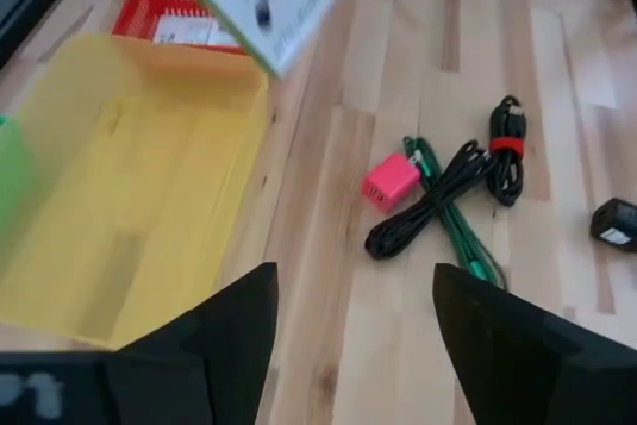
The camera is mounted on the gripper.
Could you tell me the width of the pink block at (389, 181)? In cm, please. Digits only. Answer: 5.0
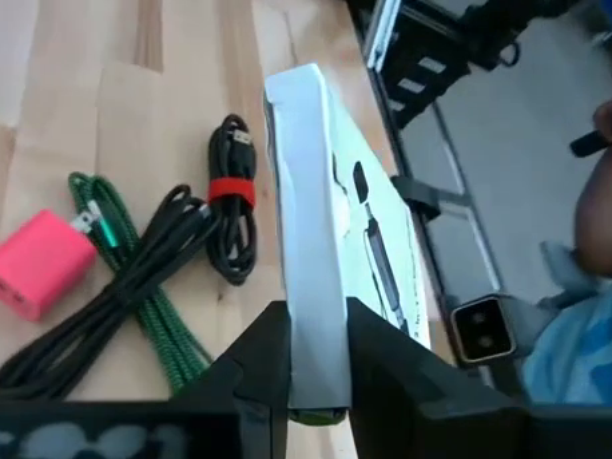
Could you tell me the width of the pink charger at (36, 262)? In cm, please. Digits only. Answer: 3.6
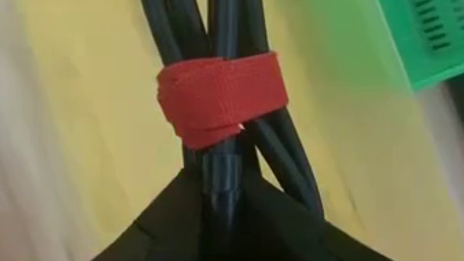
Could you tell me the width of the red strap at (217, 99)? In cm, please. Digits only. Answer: 1.5
